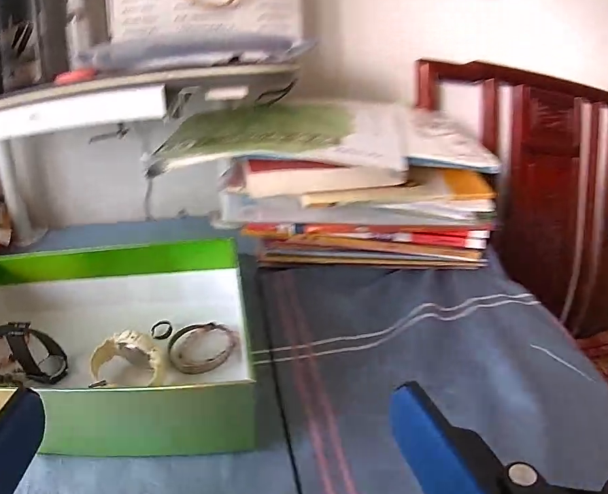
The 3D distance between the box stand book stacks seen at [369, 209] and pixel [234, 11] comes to 11.5in.
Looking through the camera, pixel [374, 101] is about 26.5in away.
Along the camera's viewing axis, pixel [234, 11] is 18.1in out.
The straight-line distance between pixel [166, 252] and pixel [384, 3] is 21.1in.
